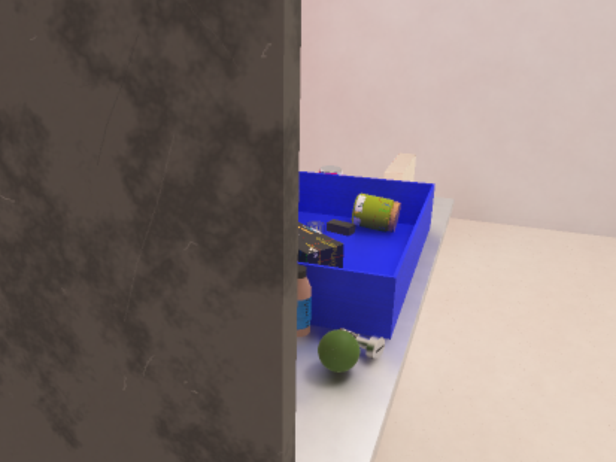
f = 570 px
Tell me which of the ball at 339,350 and the jar at 376,213 sits nearer to the lens.
It's the ball.
Give me the range from the camera to pixel 324,258.
Approximately 117.2 centimetres.
Pixel 124,397 — depth?
Approximately 30.9 centimetres.
Pick the farther one: pixel 410,374 or pixel 191,434.
Pixel 410,374 is the more distant one.
Checking: how far is pixel 413,197 from my camera right now?
Roughly 151.0 centimetres from the viewpoint.
Going by depth from the camera, is pixel 142,58 the nearer one relative to pixel 594,355?
yes
